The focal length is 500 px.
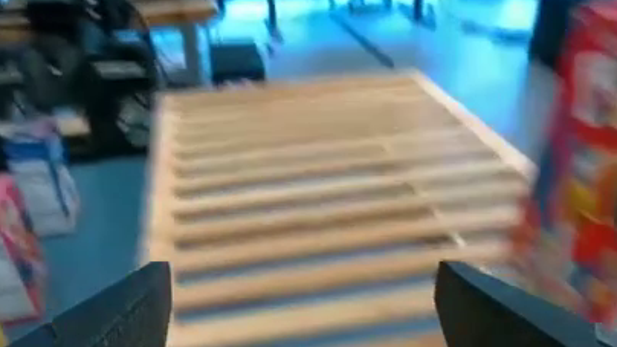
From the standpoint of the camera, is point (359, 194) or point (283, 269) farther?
point (359, 194)

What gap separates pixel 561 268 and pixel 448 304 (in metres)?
0.129

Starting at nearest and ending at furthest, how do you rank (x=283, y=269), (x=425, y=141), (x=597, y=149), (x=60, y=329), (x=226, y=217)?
(x=60, y=329) → (x=597, y=149) → (x=283, y=269) → (x=226, y=217) → (x=425, y=141)

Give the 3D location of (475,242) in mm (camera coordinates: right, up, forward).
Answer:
(92, -38, 280)

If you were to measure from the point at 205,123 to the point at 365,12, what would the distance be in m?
4.584

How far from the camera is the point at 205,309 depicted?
0.239m

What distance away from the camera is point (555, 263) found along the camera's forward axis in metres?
0.212

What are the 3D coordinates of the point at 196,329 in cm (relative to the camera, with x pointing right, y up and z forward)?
(-5.3, -7.3, 22.6)

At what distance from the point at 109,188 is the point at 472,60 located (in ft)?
11.230

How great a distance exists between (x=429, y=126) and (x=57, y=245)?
42.2cm

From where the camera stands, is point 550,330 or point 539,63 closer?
point 550,330

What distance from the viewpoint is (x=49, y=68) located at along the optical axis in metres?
0.497

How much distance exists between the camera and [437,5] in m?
4.803

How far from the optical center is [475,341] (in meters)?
0.091

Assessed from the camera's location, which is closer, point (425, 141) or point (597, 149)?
point (597, 149)

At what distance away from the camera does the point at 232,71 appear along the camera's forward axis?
2246 mm

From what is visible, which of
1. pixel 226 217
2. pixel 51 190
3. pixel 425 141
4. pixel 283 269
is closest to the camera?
pixel 283 269

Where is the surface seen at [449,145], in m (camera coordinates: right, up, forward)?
(0.103, 0.020, 0.378)

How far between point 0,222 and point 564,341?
1.449 feet

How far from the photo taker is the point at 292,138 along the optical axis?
1.285 ft

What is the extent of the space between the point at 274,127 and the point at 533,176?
223 millimetres

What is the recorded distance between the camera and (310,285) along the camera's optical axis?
0.250 metres

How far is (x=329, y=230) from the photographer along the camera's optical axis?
29.2 centimetres
